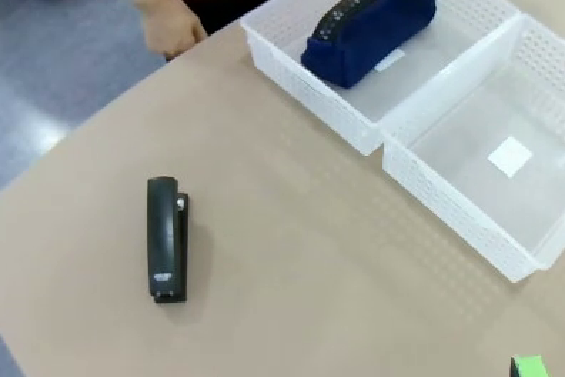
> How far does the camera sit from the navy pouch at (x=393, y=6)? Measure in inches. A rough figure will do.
It's 23 inches away.
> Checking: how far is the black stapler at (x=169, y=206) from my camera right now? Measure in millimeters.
Looks like 479 millimeters.
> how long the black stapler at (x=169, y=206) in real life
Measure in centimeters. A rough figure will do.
It comes to about 12 centimeters.
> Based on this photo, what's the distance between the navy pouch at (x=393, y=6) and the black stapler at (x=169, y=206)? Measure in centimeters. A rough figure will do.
Close to 37 centimeters.
